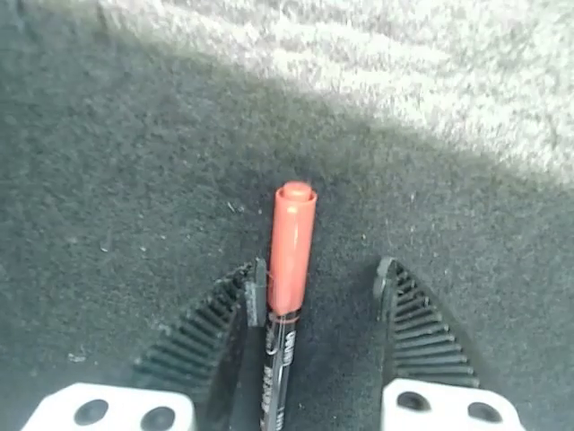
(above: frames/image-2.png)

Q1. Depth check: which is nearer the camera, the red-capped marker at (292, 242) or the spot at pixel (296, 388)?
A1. Comparing how far the red-capped marker at (292, 242) and the spot at pixel (296, 388) are from the camera, the nearer is the red-capped marker at (292, 242).

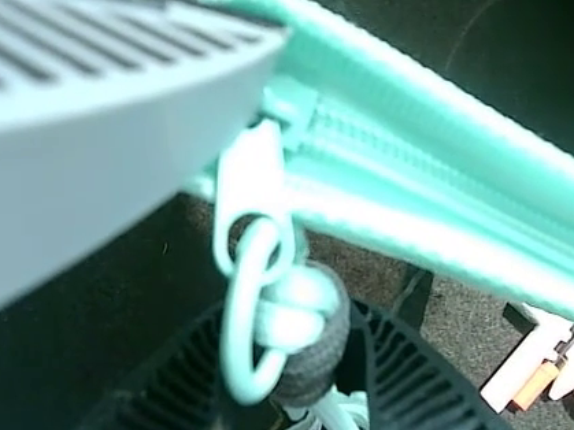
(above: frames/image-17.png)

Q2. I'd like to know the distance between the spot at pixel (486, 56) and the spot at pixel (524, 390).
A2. The real-world distance between the spot at pixel (486, 56) and the spot at pixel (524, 390) is approximately 15.1 centimeters.

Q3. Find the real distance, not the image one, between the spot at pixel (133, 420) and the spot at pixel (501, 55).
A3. The distance separating the spot at pixel (133, 420) and the spot at pixel (501, 55) is roughly 25.1 centimeters.

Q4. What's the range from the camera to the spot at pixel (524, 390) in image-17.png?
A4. The camera is separated from the spot at pixel (524, 390) in image-17.png by 26.6 centimeters.

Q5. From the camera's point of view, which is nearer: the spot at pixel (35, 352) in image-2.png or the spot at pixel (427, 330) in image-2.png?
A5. Checking the spot at pixel (35, 352) in image-2.png against the spot at pixel (427, 330) in image-2.png, the one with less depth is the spot at pixel (427, 330) in image-2.png.

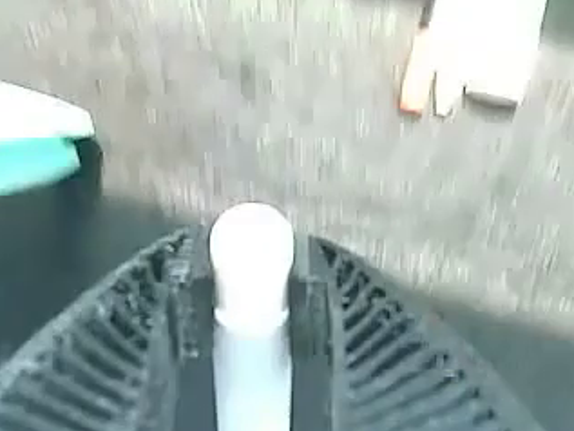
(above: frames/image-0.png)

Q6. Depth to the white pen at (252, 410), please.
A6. The distance from the camera to the white pen at (252, 410) is 14.3 centimeters.

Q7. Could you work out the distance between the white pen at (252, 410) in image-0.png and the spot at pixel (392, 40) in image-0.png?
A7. The actual distance between the white pen at (252, 410) in image-0.png and the spot at pixel (392, 40) in image-0.png is close to 17.9 centimeters.

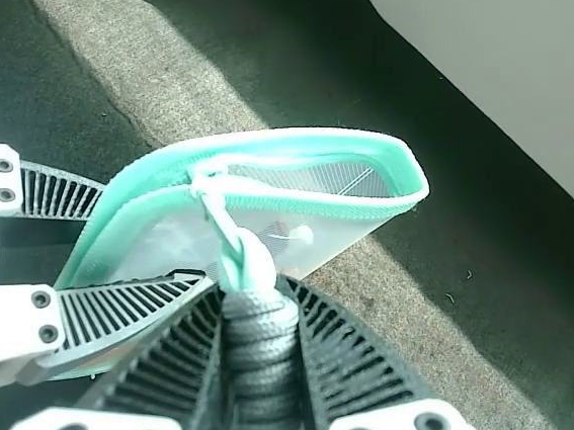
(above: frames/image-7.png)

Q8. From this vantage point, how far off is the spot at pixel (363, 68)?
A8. The depth at the spot at pixel (363, 68) is 50.6 centimeters.

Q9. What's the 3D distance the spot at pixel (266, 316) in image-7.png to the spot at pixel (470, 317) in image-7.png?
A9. Going straight from the spot at pixel (266, 316) in image-7.png to the spot at pixel (470, 317) in image-7.png covers 34.3 centimeters.

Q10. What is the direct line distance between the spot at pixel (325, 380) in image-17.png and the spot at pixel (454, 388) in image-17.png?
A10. Measured point to point, the spot at pixel (325, 380) in image-17.png and the spot at pixel (454, 388) in image-17.png are 2.9 centimeters apart.

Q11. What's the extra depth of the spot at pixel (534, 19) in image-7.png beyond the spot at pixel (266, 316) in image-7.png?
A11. The distance from the camera to the spot at pixel (534, 19) in image-7.png exceeds that to the spot at pixel (266, 316) in image-7.png by 27.5 centimeters.

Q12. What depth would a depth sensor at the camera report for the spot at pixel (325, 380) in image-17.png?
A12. The estimated depth of the spot at pixel (325, 380) in image-17.png from the camera is 11.9 centimeters.

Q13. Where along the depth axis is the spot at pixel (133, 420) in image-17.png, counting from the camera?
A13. The spot at pixel (133, 420) in image-17.png has a depth from the camera of 9.1 centimeters.

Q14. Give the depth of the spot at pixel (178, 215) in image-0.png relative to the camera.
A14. Measured from the camera, the spot at pixel (178, 215) in image-0.png is 29.1 centimeters away.

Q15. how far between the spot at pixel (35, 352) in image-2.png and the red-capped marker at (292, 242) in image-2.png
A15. The estimated distance from the red-capped marker at (292, 242) in image-2.png to the spot at pixel (35, 352) in image-2.png is 12.0 centimeters.

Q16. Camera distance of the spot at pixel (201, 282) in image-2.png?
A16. The depth at the spot at pixel (201, 282) in image-2.png is 14.7 centimeters.

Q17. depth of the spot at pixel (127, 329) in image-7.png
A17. The image puts the spot at pixel (127, 329) in image-7.png at a depth of 16.8 centimeters.

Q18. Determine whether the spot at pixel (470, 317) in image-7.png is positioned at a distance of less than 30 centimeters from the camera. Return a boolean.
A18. False

